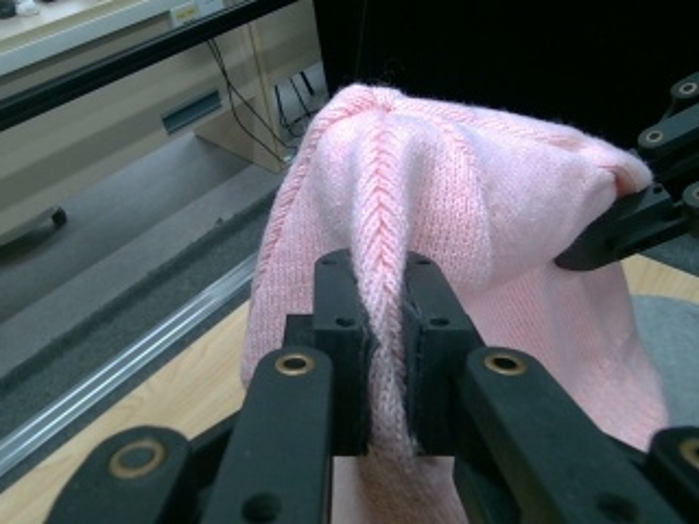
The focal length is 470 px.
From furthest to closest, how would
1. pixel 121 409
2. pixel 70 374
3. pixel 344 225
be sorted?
pixel 70 374 → pixel 121 409 → pixel 344 225

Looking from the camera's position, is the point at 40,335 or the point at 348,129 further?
the point at 40,335

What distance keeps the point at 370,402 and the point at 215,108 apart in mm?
1552

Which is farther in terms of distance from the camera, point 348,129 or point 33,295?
point 33,295

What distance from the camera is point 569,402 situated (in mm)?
64

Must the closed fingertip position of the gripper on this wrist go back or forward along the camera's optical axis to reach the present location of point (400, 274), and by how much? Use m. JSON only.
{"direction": "back", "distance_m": 0.018}

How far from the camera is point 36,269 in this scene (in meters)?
1.521

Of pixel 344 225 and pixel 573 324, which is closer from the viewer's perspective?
pixel 344 225

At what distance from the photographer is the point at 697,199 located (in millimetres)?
166

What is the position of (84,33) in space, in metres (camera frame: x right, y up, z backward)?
(-0.633, 0.545, -1.083)

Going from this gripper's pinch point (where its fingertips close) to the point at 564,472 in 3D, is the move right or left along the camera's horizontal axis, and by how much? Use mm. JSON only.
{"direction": "right", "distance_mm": 20}

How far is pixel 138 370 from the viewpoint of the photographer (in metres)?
1.231

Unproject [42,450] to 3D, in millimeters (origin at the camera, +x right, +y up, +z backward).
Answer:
(-744, -459, -1096)

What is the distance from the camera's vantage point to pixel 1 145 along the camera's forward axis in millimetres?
1088

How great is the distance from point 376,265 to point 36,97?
0.948 m

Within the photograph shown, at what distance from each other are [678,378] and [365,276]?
19.00 inches

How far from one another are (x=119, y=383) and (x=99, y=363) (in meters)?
0.091

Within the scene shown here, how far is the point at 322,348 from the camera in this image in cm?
7.9

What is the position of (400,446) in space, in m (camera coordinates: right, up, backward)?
(0.009, -0.034, -0.087)

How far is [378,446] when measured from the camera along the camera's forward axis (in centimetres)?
8.8

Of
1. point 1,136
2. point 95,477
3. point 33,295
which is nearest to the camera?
point 95,477

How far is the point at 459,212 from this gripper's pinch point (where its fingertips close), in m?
0.033

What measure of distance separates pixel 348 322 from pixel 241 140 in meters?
1.862

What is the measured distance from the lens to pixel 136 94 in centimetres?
128.0

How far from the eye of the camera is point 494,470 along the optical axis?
6.8 cm

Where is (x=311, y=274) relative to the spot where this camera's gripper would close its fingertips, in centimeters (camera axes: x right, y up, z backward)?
(-1.6, 0.3, -3.4)

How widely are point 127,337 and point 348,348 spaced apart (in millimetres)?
1383
